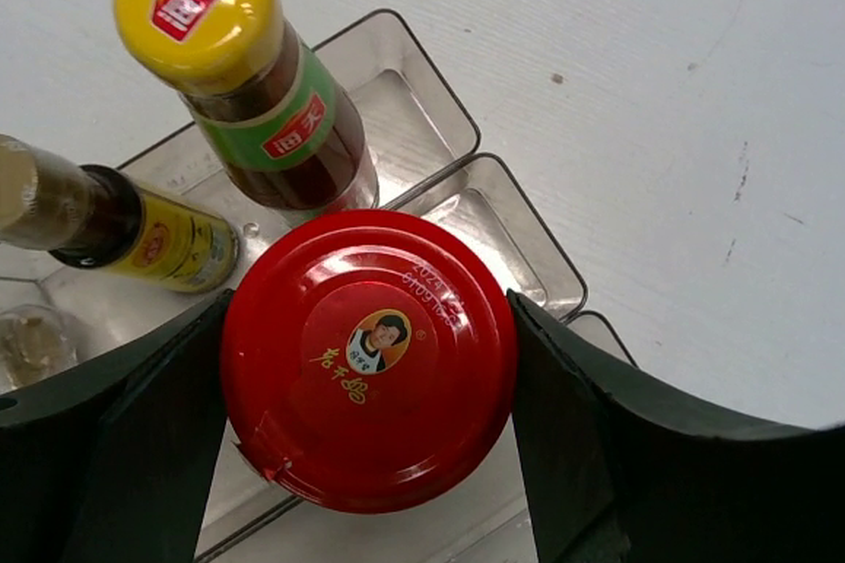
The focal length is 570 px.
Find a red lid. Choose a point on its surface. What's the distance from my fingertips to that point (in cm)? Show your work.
Where the fingertips would meet: pixel (373, 304), depth ≈ 14.9 cm
Red lid: pixel (369, 344), depth ≈ 11.9 cm
Forward = object depth - fingertip depth = 11.9 - 14.9 = -3.0 cm
Right of the fingertips ≈ 0.1 cm
Down from the fingertips ≈ 0.5 cm
Straight-line distance = √(forward² + right² + down²) = √((-3.0)² + 0.1² + 0.5²) = 3.0 cm
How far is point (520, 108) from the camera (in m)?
0.31
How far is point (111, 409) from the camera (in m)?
0.08
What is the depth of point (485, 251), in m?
0.30
